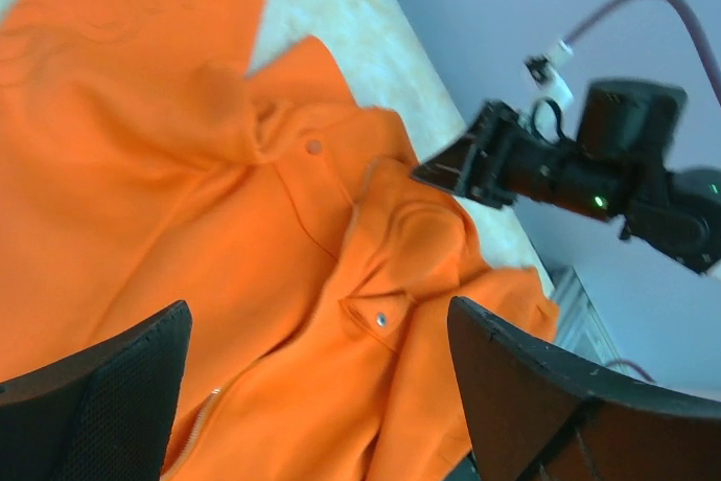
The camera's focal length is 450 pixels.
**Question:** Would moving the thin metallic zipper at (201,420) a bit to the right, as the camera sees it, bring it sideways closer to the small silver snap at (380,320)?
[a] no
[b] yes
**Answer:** [b]

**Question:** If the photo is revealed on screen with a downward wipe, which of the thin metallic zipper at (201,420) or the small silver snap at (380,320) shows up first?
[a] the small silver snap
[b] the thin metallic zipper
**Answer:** [a]

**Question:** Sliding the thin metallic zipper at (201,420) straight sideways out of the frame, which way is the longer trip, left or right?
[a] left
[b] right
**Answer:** [b]

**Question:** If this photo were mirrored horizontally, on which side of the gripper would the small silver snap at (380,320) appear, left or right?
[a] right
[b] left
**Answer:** [b]

